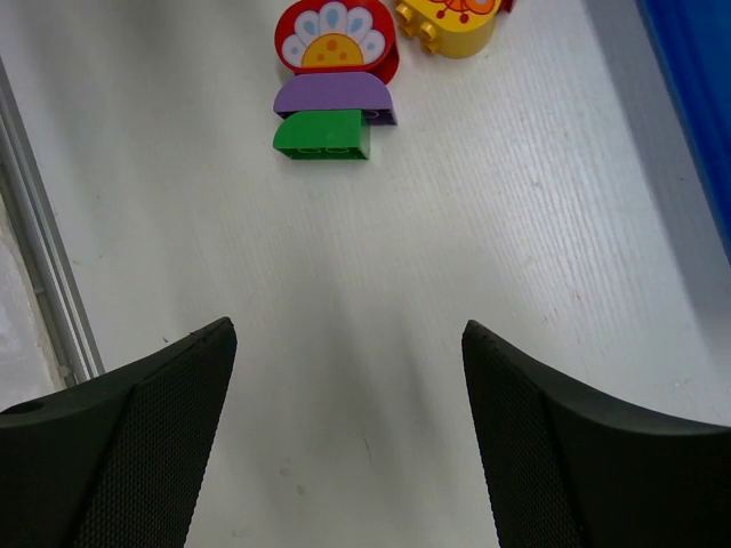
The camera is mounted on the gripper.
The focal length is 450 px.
A hand sweeping in sideways from the right side of the frame would come level with which one first, the green lego at (313, 134) or the yellow lego at (455, 29)?

the yellow lego

Reading the photo as a north-up map, which of the yellow lego at (455, 29) or the green lego at (313, 134) would you reach first when walking in from its northern edge?

the yellow lego

If the screen darkens row by row starting at the bottom, which of the yellow lego at (455, 29) or the green lego at (313, 134) goes dark first?

the green lego

To stack the yellow lego at (455, 29) on top of the green lego at (313, 134), which way across the picture must the yellow lego at (455, 29) be moved, left or right?

left

